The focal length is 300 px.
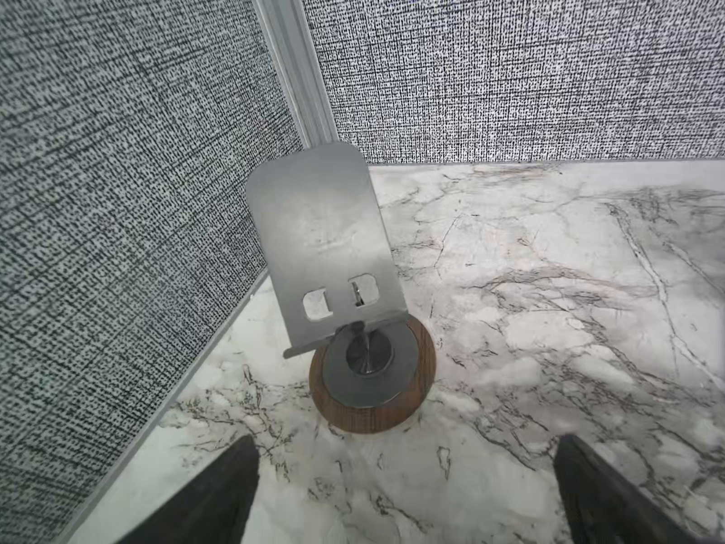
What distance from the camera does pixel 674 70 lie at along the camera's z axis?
0.295 meters

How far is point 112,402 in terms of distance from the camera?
0.288 m

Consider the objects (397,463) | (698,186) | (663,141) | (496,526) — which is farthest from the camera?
(663,141)

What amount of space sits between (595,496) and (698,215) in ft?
1.069

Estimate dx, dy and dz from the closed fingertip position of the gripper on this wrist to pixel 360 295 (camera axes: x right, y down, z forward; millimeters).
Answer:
(-12, -40, 87)

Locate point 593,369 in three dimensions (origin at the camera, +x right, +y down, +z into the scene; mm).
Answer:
(153, 61, 180)

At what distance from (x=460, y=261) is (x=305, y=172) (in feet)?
0.549

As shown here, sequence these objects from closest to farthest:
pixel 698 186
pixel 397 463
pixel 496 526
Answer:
pixel 496 526, pixel 397 463, pixel 698 186

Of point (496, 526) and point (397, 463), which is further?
point (397, 463)

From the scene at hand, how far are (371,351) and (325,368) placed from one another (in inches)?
1.40

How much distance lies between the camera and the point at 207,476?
3.01 inches

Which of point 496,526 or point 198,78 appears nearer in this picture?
point 496,526

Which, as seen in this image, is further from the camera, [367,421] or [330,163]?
[367,421]

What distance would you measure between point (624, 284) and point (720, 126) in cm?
27.9

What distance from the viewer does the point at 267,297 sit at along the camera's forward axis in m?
0.310

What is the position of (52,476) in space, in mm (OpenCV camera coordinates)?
(-225, 141, 255)

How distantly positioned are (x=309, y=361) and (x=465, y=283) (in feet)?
0.475

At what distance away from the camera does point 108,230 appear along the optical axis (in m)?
0.281

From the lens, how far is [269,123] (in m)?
0.431

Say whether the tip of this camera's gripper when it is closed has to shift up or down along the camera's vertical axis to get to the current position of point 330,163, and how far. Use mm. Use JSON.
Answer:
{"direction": "up", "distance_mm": 109}

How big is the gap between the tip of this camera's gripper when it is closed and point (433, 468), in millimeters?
100

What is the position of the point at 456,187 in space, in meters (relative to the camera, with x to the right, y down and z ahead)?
(0.119, -0.097, 0.366)

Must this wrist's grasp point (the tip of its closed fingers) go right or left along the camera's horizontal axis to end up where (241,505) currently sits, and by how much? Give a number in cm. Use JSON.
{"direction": "left", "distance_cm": 4.5}

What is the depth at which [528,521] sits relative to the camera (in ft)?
0.464

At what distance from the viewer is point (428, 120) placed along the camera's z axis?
0.433m

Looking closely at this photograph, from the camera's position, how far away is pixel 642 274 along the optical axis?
0.217m

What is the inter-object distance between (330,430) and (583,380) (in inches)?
6.66
